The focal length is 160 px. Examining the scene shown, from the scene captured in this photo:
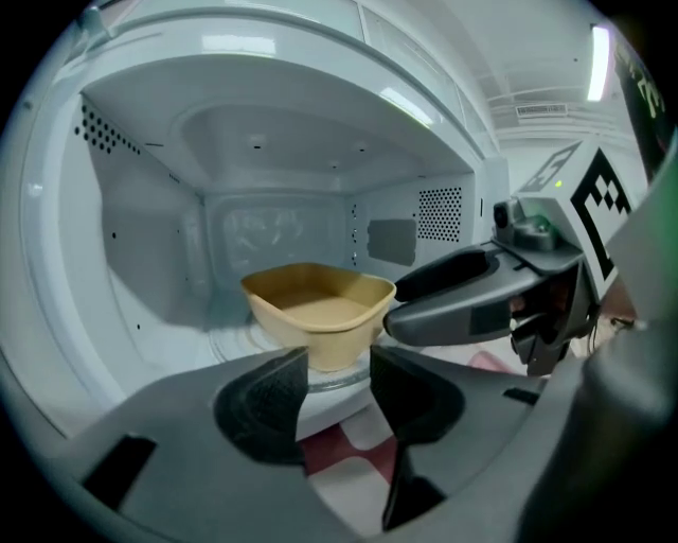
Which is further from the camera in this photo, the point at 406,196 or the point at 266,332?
the point at 406,196

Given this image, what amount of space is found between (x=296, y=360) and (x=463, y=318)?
9.1 cm

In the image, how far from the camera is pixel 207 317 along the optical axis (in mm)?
167

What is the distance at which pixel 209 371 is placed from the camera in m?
0.04

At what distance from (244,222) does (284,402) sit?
28.2 centimetres

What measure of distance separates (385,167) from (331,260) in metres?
0.23

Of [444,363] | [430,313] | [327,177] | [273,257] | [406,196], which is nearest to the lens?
[444,363]

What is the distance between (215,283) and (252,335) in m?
0.15

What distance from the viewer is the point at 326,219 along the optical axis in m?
0.33

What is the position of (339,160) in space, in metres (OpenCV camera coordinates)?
(0.000, -0.141, 0.178)

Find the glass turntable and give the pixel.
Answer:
(234,342)

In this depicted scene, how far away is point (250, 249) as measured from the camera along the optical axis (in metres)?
0.27

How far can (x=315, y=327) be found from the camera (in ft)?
0.31

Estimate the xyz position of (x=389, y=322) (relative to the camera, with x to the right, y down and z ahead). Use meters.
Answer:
(0.033, 0.034, 0.103)

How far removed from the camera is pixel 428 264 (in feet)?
0.51

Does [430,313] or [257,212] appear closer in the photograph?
[430,313]

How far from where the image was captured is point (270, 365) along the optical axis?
0.06m

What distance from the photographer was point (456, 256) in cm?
13.2
